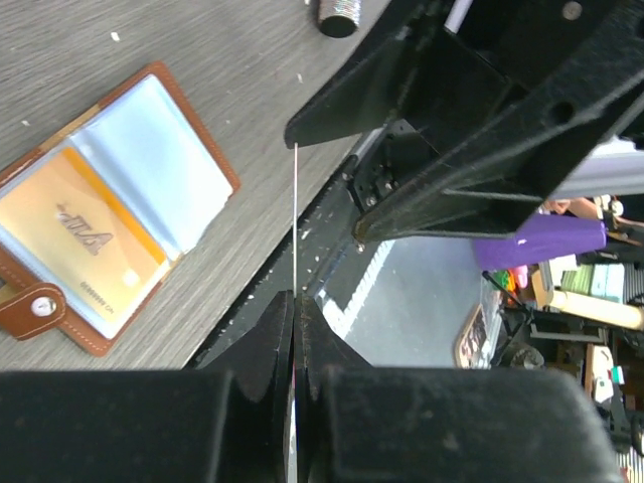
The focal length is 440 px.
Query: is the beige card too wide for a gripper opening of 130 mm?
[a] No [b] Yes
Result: a
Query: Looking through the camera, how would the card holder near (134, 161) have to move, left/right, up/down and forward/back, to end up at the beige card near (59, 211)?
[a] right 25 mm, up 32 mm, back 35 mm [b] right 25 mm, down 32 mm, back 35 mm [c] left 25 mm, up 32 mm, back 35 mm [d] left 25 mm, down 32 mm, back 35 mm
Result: d
